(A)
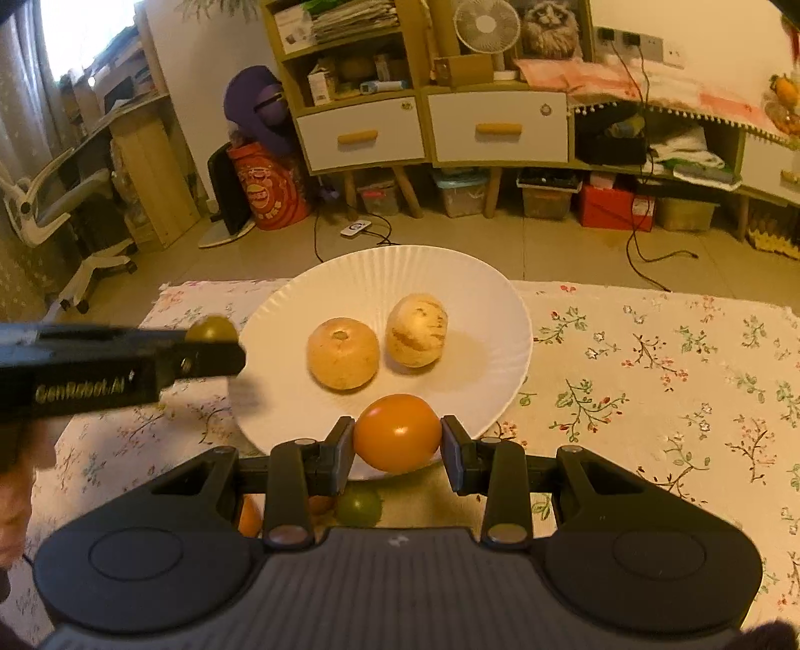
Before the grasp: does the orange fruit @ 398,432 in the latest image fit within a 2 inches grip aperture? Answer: Yes.
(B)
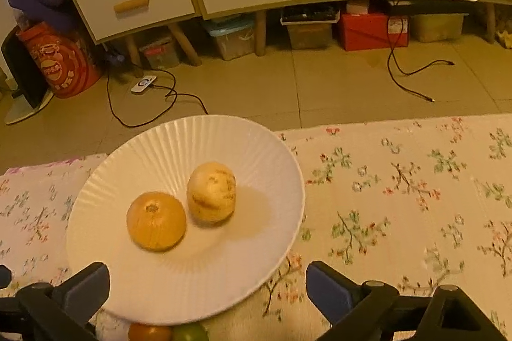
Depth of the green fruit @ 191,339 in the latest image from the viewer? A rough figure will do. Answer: 9 inches.
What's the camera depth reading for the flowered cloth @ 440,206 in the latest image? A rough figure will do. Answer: 10 inches.
